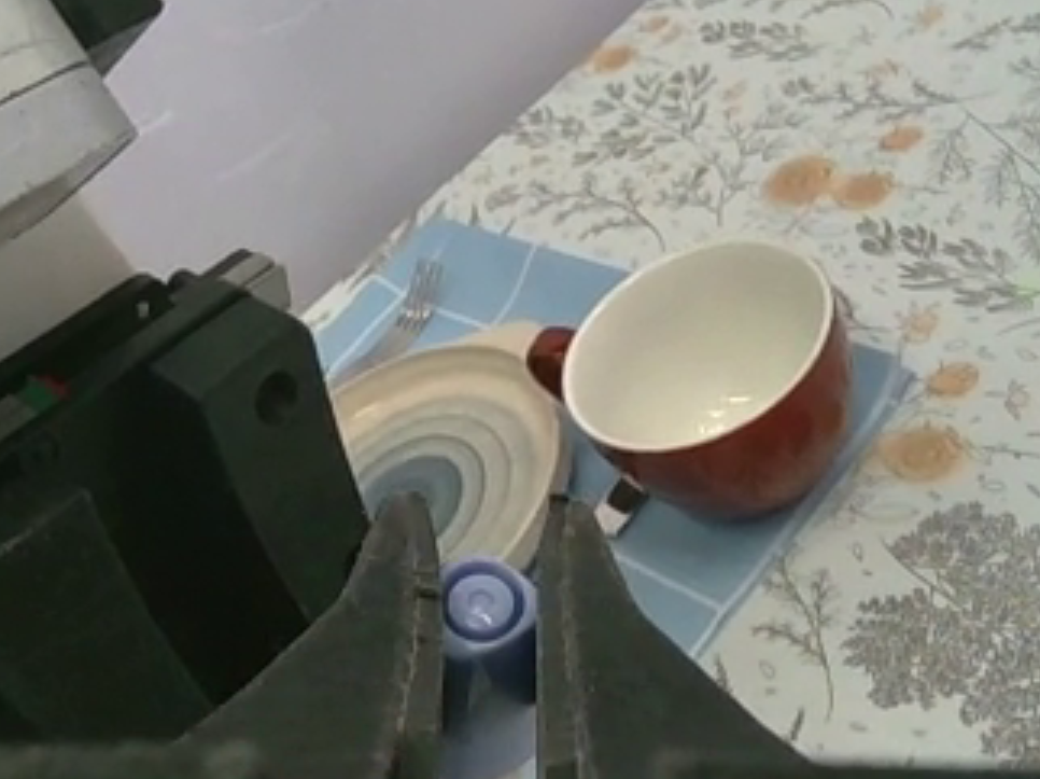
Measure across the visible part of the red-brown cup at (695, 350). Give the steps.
Real span ≈ 11.6 cm
Endpoints: (643, 268), (791, 503)
Span in the image = √((791 - 643)² + (503 - 268)²) = 278 px
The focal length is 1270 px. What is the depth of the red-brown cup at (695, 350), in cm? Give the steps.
Distance from the camera = focal length · real span / span in the image = 1270 · 11.6 / 278 = 53.0 cm
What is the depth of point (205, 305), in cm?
18.6
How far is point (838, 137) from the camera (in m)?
0.677
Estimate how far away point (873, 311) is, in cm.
57.8
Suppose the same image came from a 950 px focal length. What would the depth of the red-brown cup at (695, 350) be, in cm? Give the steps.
Distance from the camera = focal length · real span / span in the image = 950 · 11.6 / 278 = 39.6 cm
